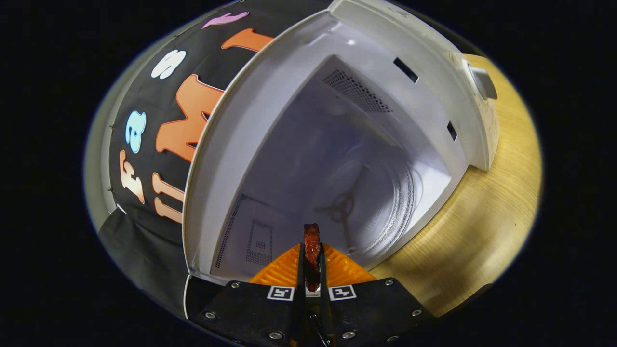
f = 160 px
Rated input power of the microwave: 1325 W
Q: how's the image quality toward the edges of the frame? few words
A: Strong fisheye distortion, black corners
Q: How far is the microwave at <385, 73> to the spot at <312, 248>?
A: Estimated: 15.4 centimeters.
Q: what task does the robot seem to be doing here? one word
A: Loading
Q: Quick check: how far is the point at <211, 214> from the point at <295, 271>?
A: Somewhere around 6.9 centimeters.
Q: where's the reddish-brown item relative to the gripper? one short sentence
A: The reddish-brown item is between the gripper's fingers.
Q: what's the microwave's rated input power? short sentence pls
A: The microwave's rated input power is 1325 W.
Q: Tell me if the point at <211, 214> is nearer to the camera than 5 centimeters.
A: Nope.
